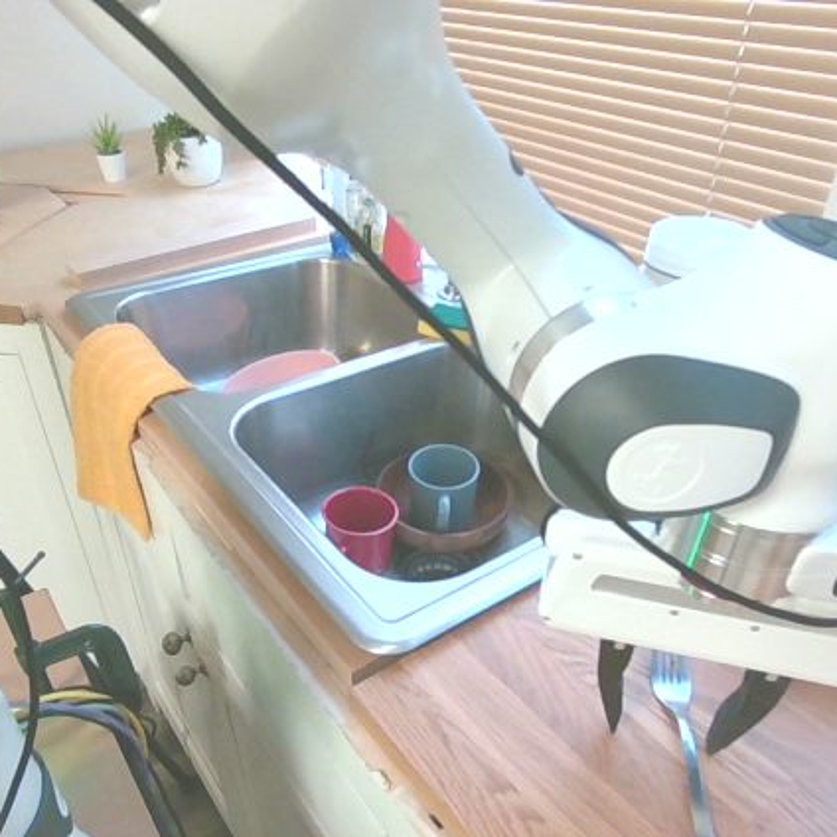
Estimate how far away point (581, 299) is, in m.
0.351
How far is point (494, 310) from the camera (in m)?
0.398
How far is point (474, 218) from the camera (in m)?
0.374
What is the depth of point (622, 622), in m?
0.464
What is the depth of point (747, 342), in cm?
31.4
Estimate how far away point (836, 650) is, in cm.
43.2
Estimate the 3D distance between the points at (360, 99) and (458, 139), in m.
0.112
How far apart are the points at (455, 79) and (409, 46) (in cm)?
9.2
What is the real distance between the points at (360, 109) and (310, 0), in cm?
4.7
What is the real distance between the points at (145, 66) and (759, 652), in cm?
42.1
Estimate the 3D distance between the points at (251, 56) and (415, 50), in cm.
6.0
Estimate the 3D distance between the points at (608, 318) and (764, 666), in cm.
25.0
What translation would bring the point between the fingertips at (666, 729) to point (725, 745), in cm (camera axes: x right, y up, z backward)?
3.1, -0.3, 2.2
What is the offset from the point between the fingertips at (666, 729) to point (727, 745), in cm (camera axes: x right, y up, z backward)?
3.2, -0.3, 2.4
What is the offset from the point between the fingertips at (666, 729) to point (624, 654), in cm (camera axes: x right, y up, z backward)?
-4.2, 6.2, 4.5
